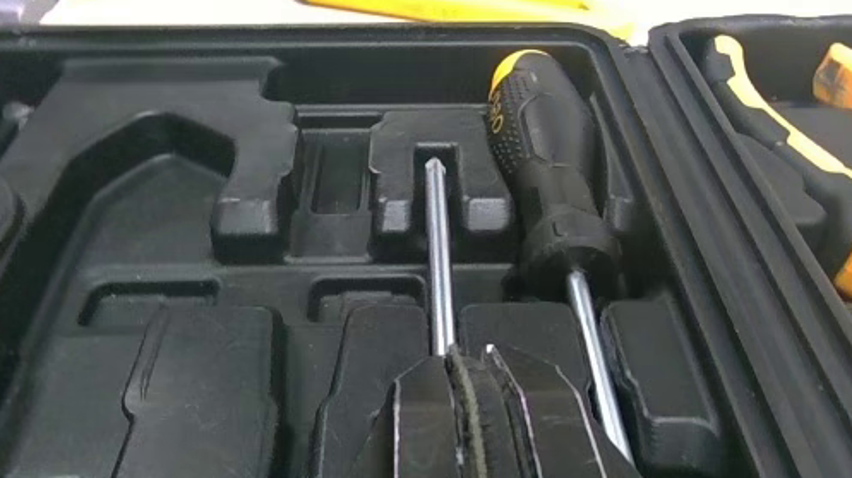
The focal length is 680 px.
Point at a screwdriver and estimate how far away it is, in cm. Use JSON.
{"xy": [540, 124], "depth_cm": 16.0}
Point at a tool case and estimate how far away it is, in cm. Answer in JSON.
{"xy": [179, 468], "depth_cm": 10.4}
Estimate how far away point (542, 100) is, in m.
0.17
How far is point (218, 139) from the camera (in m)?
0.17
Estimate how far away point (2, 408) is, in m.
0.12
